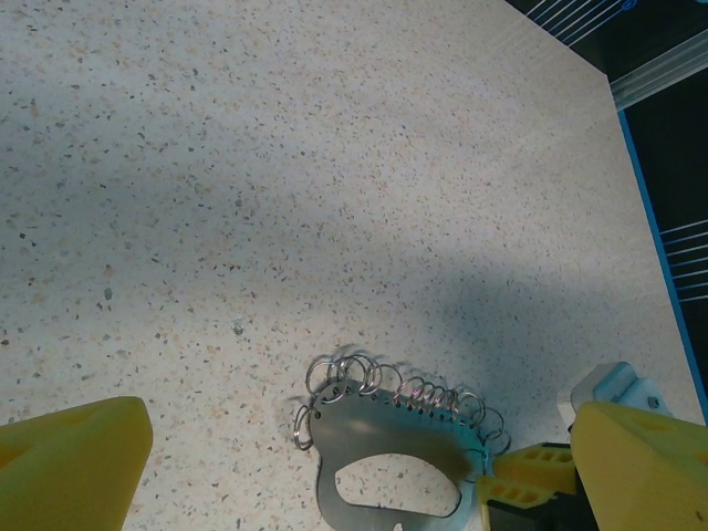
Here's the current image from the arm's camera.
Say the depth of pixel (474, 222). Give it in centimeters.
38.0 centimeters
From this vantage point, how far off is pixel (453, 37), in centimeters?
44.5 centimeters
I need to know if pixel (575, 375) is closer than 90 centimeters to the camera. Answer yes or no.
Yes
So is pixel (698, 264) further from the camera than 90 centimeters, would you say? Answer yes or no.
No
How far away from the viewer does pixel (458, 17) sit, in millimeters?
463 millimeters
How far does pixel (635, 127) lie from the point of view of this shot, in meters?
0.729 meters
